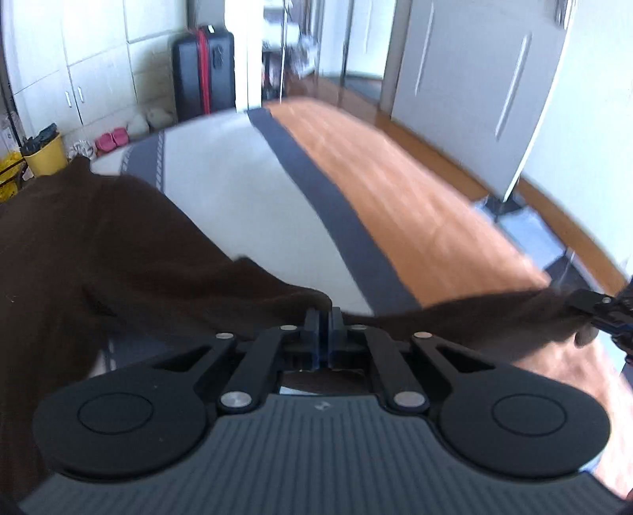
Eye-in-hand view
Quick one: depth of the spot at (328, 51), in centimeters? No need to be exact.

209

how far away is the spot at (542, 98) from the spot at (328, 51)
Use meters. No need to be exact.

1.87

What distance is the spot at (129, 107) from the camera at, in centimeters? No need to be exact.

130

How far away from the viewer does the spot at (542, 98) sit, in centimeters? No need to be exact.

78

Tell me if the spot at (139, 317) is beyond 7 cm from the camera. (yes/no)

yes

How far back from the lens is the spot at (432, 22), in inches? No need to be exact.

41

